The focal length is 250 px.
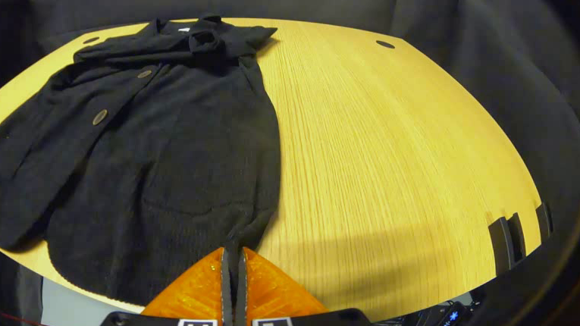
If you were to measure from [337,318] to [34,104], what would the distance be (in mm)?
457

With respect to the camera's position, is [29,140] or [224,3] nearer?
[29,140]

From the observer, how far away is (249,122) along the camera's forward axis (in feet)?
0.845

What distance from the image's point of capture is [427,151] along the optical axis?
0.938 feet

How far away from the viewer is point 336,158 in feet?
0.816

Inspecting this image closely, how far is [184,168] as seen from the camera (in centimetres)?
19.8

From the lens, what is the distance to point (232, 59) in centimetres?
36.3

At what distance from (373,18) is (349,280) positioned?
925 mm

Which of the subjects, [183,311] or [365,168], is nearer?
[183,311]

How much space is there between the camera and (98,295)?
4.30 inches

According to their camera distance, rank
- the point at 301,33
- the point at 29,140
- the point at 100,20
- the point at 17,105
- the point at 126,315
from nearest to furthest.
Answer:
the point at 126,315 → the point at 29,140 → the point at 17,105 → the point at 301,33 → the point at 100,20

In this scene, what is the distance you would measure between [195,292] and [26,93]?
527 mm

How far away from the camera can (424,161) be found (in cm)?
26.9

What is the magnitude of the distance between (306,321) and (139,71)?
40.3cm

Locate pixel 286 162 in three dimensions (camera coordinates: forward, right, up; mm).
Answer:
(232, -3, 1)

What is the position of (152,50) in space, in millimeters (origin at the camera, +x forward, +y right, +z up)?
(312, -203, 207)

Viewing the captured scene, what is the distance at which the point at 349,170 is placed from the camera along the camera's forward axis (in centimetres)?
23.8

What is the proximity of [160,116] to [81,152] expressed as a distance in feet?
0.321

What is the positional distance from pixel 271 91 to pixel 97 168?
0.243 metres

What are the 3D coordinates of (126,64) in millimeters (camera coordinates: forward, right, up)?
(310, -249, 187)

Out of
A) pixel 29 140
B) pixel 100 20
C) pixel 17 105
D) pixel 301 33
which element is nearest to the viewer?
pixel 29 140

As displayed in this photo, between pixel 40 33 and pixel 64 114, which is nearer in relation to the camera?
pixel 64 114

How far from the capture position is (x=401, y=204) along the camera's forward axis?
0.218 meters
